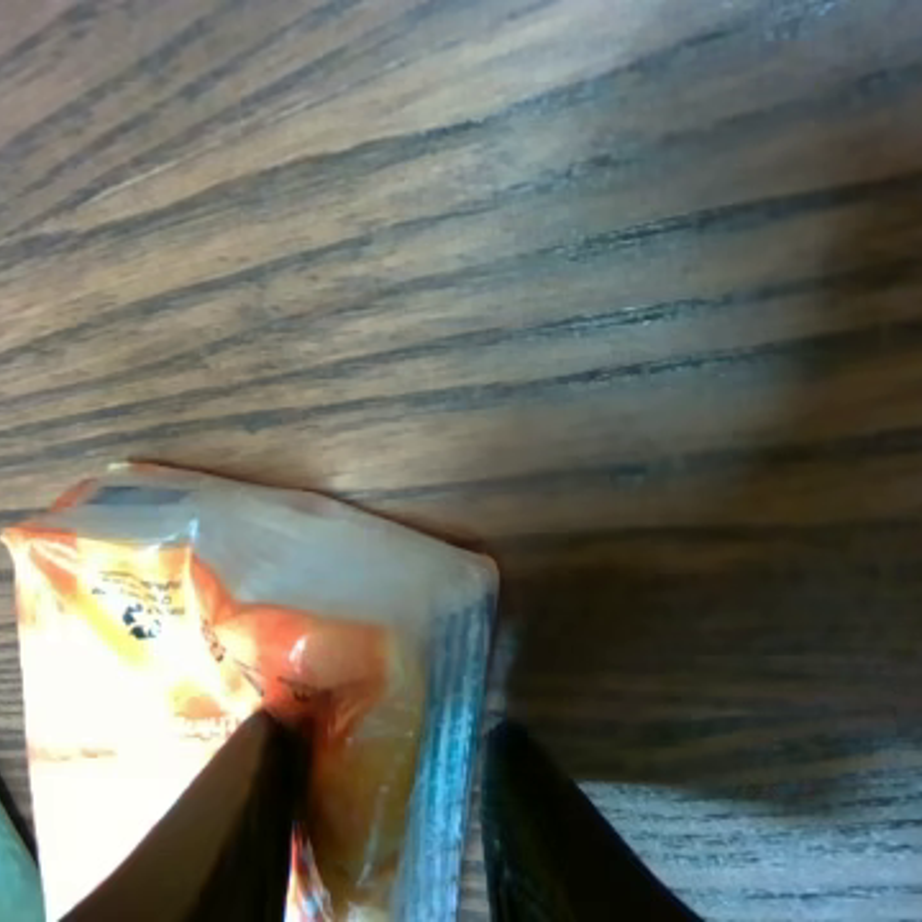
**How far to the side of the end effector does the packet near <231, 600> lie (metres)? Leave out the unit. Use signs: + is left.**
+0.018

